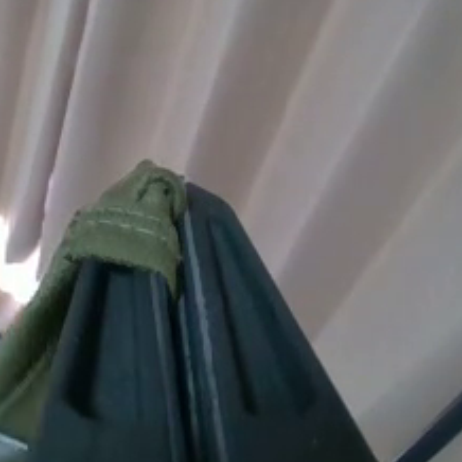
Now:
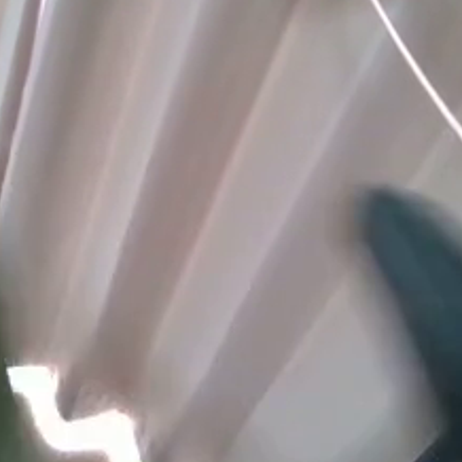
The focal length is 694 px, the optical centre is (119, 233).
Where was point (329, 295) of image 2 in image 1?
[407, 206]
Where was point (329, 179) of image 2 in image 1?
[413, 80]
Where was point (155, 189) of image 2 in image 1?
[228, 97]
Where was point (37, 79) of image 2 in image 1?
out of view
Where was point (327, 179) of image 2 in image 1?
[411, 81]
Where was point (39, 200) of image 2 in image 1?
[108, 112]
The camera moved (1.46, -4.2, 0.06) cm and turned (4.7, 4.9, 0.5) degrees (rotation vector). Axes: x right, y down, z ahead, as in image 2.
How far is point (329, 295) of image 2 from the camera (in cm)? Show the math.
Same point in image 1: (407, 206)
Lens distortion: small
Corrected for the turn = (407, 206) rotated by (-4.7, -4.9, -0.5) degrees = (340, 261)
Parallax in y = 261 - 295 = -34 px
Pixels from centre = 261 - 233 = 28 px
Depth = (focal length * move down - pixels from centre * move ahead) / parallax = (694 * (-4.2) - 28 * 0.06) / (-34) = (-2914.8 - 1.68) / (-34) = -2916.48 / (-34) = 85.8 cm
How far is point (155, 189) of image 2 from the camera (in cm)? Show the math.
Same point in image 1: (228, 97)
Lens distortion: small
Corrected for the turn = (228, 97) rotated by (-4.7, -4.9, -0.5) degrees = (166, 156)
Parallax in y = 156 - 189 = -33 px
Pixels from centre = 156 - 233 = -77 px
Depth = (focal length * move down - pixels from centre * move ahead) / parallax = (694 * (-4.2) - (-77) * 0.06) / (-33) = (-2914.8 - (-4.62)) / (-33) = -2910.18 / (-33) = 88.2 cm
